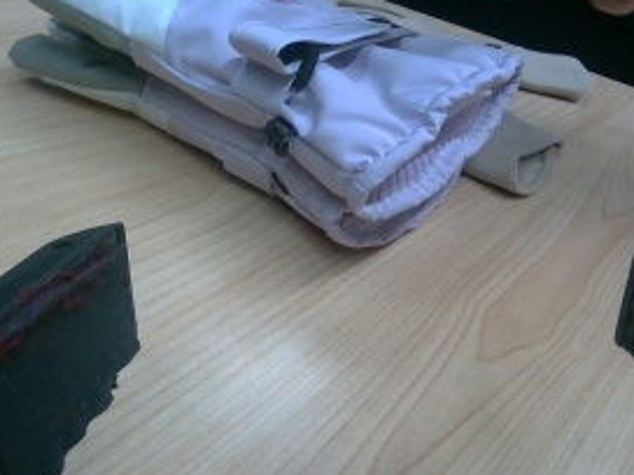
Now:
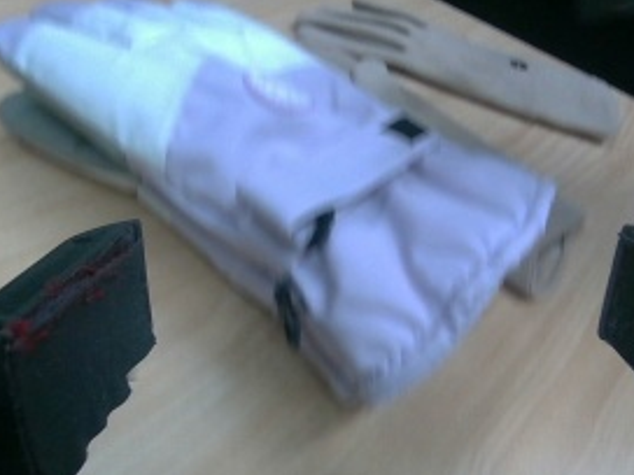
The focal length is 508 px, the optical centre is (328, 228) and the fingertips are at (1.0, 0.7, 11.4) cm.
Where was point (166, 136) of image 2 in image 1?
[166, 17]
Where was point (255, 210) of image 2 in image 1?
[246, 46]
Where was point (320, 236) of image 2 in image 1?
[306, 77]
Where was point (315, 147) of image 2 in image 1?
[301, 20]
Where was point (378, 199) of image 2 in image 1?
[360, 62]
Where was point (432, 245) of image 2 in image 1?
[410, 81]
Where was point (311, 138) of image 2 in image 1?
[297, 17]
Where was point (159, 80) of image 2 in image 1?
out of view
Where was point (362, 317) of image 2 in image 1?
[346, 125]
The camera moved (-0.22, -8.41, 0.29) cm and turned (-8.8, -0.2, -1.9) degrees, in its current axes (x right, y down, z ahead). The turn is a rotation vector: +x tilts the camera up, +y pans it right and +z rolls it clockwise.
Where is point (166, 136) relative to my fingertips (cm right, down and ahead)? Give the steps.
Same point in image 1: (166, 17)
Lens distortion: small
Corrected for the turn = (166, 17) rotated by (8.8, 0.2, 1.9) degrees = (164, -87)
Parallax in y = -87 - 136 = -223 px
Pixels from centre = -87 - 228 = -315 px
Depth = (focal length · move down - pixels from centre · move ahead) / parallax = (508 · (-8.41) - (-315) · 0.29) / (-223) = (-4272.28 - (-91.35)) / (-223) = -4180.93 / (-223) = 18.7 cm
Right of the camera = (x - centre x) · depth / focal length = (166 - 328) · 18.7 / 508 = -6.0 cm
Down from the camera = (y - centre y) · depth / focal length = (136 - 228) · 18.7 / 508 = -3.4 cm
From the fingertips = (right, down, depth) - fingertips = (-6.0, -3.4, 18.7) - (1.0, 0.7, 11.4) = (-7.0, -4.1, 7.3) cm
If I closed now, would that point be between the fingertips? no
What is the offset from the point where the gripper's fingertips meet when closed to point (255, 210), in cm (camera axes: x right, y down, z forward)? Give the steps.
Same point in image 1: (246, 46)
Lens distortion: small
Corrected for the turn = (246, 46) rotated by (8.8, 0.2, 1.9) degrees = (250, -51)
Parallax in y = -51 - 210 = -261 px
Pixels from centre = -51 - 228 = -279 px
Depth = (focal length · move down - pixels from centre · move ahead) / parallax = (508 · (-8.41) - (-279) · 0.29) / (-261) = (-4272.28 - (-80.91)) / (-261) = -4191.37 / (-261) = 16.1 cm
Right of the camera = (x - centre x) · depth / focal length = (255 - 328) · 16.1 / 508 = -2.3 cm
Down from the camera = (y - centre y) · depth / focal length = (210 - 228) · 16.1 / 508 = -0.6 cm
From the fingertips = (right, down, depth) - fingertips = (-2.3, -0.6, 16.1) - (1.0, 0.7, 11.4) = (-3.3, -1.3, 4.7) cm
If I closed now, would that point be between the fingertips? no
